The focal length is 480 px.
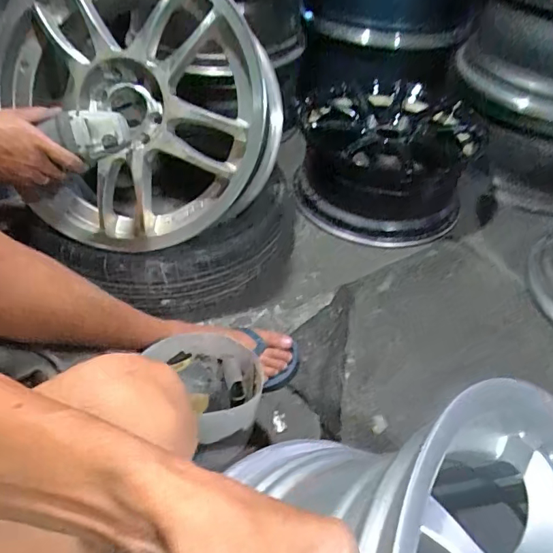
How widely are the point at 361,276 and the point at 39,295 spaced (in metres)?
0.659

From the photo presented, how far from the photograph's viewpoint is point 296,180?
4.211 ft

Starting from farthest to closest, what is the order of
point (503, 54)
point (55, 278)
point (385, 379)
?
point (503, 54), point (385, 379), point (55, 278)

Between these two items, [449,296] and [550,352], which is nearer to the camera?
[550,352]

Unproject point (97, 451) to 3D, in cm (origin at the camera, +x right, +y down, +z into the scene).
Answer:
(-8.0, 7.8, 21.4)

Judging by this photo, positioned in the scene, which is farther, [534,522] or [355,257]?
[355,257]

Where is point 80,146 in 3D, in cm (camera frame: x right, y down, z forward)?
(-26.4, -17.6, 64.5)

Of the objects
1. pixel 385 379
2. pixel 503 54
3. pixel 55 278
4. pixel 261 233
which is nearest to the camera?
pixel 55 278

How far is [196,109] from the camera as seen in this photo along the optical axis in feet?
2.532

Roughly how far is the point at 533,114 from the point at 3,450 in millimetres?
1296

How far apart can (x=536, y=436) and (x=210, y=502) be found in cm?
33.7

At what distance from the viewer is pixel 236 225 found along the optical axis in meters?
0.912

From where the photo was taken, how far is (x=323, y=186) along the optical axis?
3.772 ft

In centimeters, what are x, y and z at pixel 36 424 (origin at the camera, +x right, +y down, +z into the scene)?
(-11.4, 7.1, 22.8)

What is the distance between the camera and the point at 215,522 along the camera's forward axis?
19.0cm

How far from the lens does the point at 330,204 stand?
46.21 inches

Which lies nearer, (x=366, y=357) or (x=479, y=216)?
(x=366, y=357)

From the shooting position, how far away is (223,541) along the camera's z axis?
18.6 cm

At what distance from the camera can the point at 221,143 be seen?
2.794ft

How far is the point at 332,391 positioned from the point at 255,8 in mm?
977

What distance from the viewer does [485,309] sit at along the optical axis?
0.965m

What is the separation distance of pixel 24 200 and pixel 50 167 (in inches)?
8.20

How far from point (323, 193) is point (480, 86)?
463 millimetres
